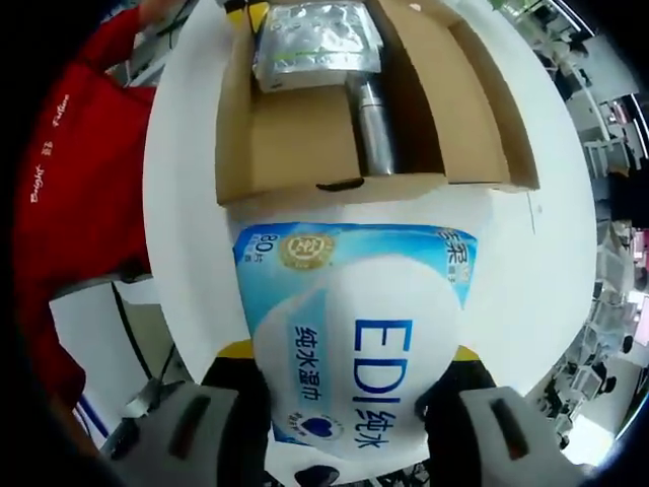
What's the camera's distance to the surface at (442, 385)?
about 2.4 in
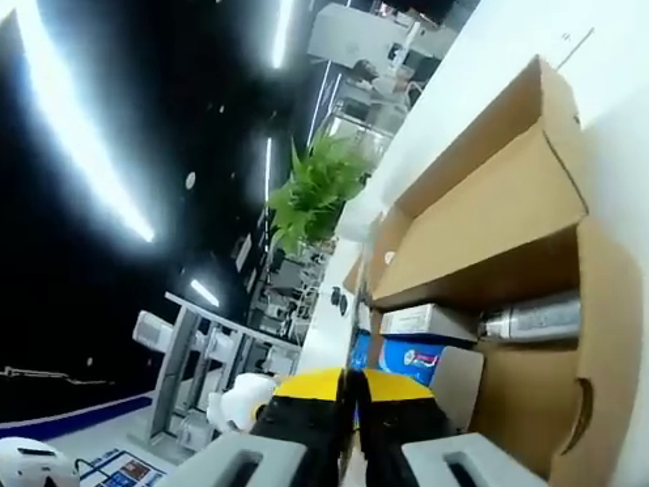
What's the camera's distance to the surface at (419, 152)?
about 28.0 in
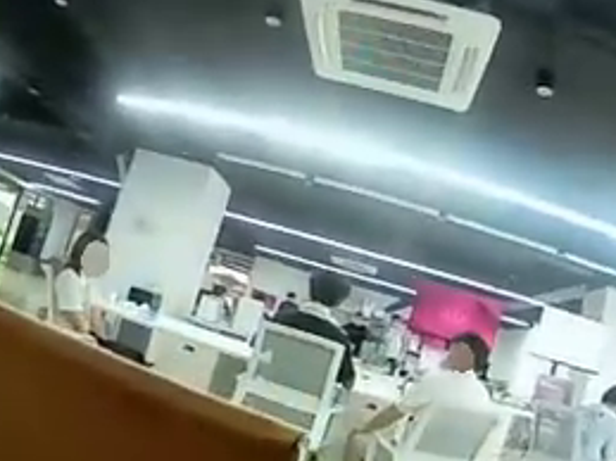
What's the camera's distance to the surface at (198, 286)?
about 189.3 in
